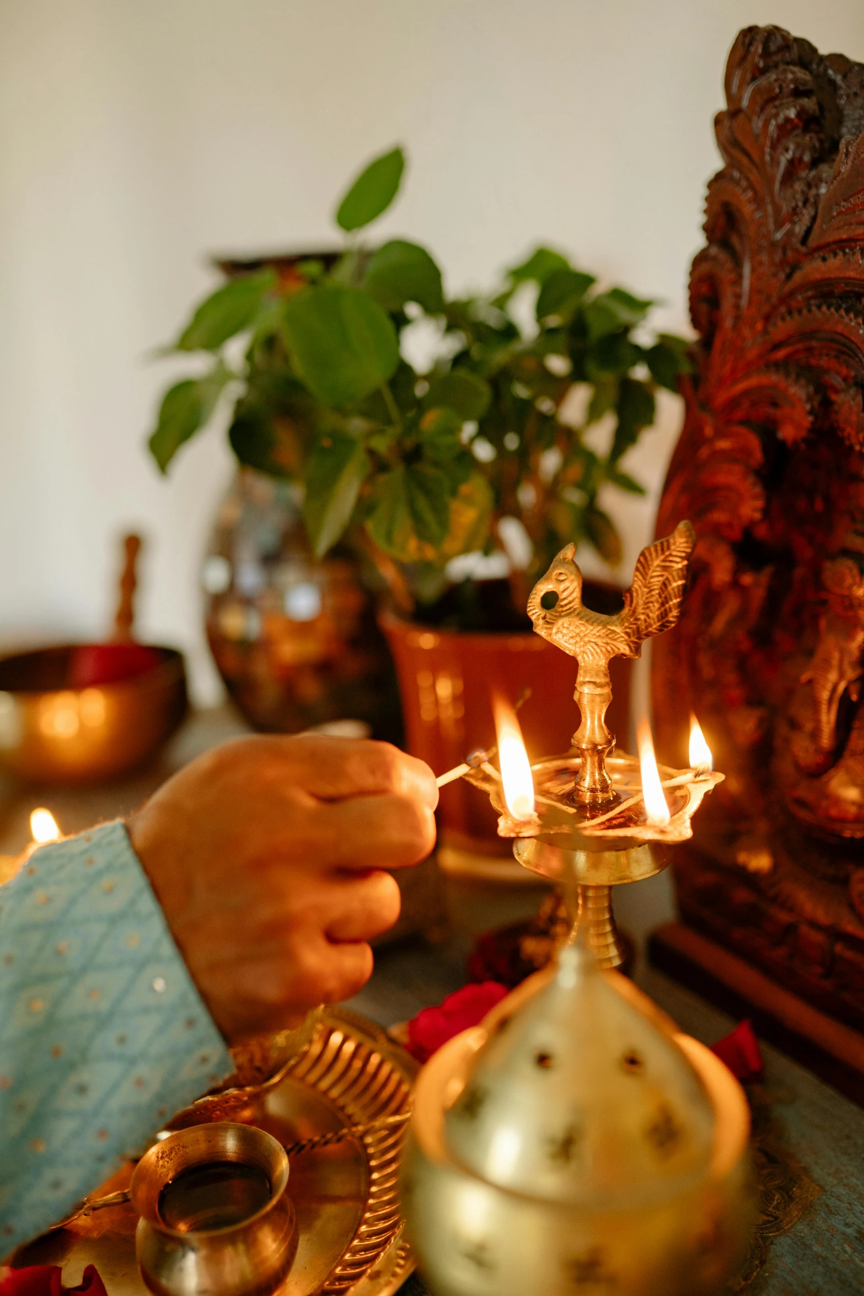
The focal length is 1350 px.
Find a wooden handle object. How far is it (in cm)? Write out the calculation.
Position in the image: (127, 591)
Edge pixels: (122, 642), (132, 535)
Span in the image = √((132 − 122)² + (642 − 535)²) = 107 px
Actual span ≈ 7.3 cm
Distance = focal length × actual span / span in the image = 1350 × 7.3 / 107 = 92.1 cm
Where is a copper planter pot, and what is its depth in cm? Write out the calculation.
Position in the image: (465, 709)
Edge pixels: (439, 839), (587, 582)
Span in the image = √((587 − 439)² + (839 − 582)²) = 297 px
Actual span ≈ 14.8 cm
Distance = focal length × actual span / span in the image = 1350 × 14.8 / 297 = 67.3 cm
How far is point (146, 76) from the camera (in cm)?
107.2
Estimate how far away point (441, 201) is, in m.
0.824
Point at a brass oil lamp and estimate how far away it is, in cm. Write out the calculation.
Position in the image: (599, 783)
Edge pixels: (599, 962), (649, 546)
Span in the image = √((649 − 599)² + (962 − 546)²) = 419 px
Actual span ≈ 14.4 cm
Distance = focal length × actual span / span in the image = 1350 × 14.4 / 419 = 46.4 cm
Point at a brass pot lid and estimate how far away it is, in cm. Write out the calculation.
Position in the image: (582, 1098)
Edge pixels: (473, 1067), (711, 1139)
Span in the image = √((711 − 473)² + (1139 − 1067)²) = 249 px
Actual span ≈ 7.0 cm
Distance = focal length × actual span / span in the image = 1350 × 7.0 / 249 = 38.0 cm
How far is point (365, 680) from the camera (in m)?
0.818
